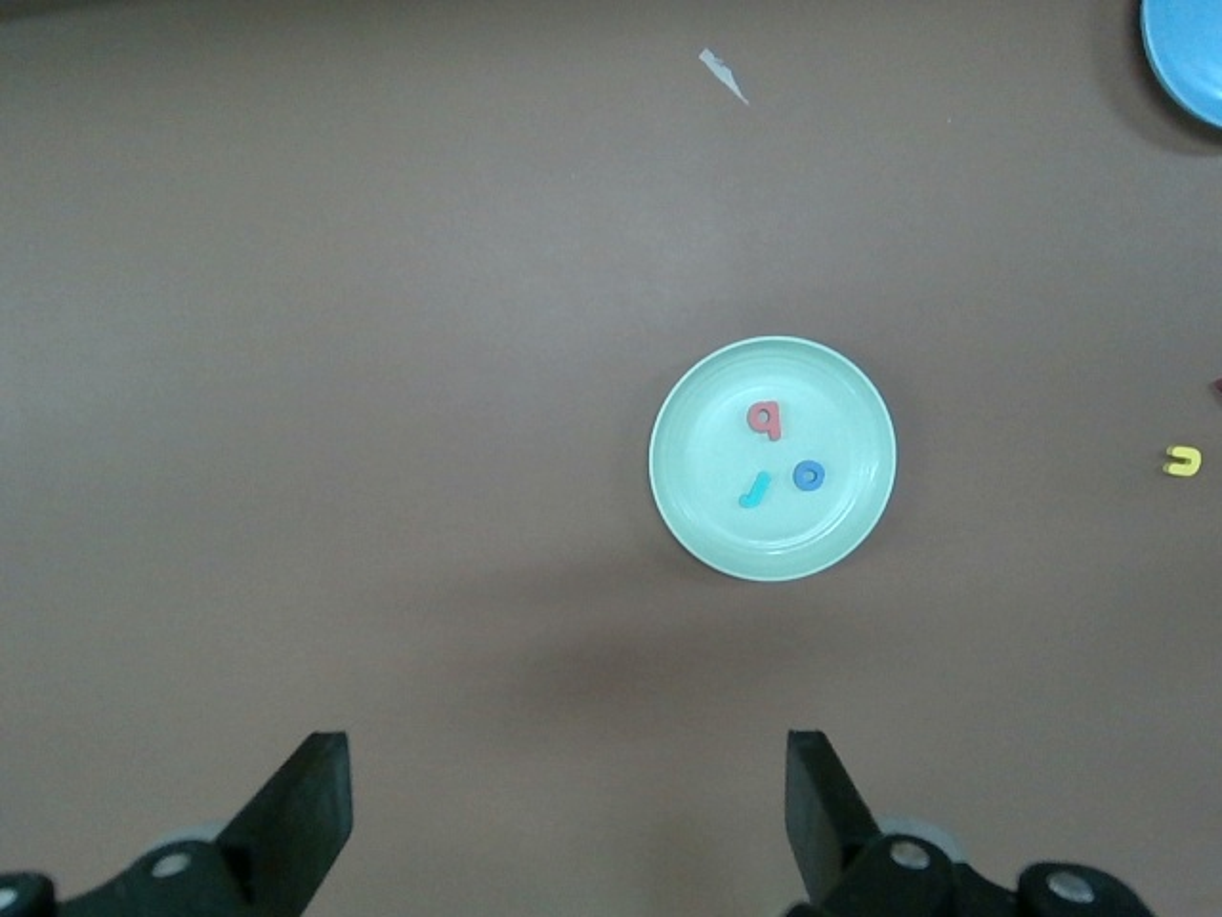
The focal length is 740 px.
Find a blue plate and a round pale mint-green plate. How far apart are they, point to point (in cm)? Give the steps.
Blue plate: pixel (1177, 56), depth ≈ 56.6 cm
Round pale mint-green plate: pixel (753, 526), depth ≈ 61.9 cm
Gap across the image ≈ 48.3 cm
Depth gap = 61.9 - 56.6 = 5.3 cm
Total distance = √(gap across the image² + depth gap²) = √(48.3² + 5.3²) = 48.6 cm
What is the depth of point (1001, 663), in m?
0.634
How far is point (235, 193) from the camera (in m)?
0.607
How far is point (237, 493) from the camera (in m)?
0.637
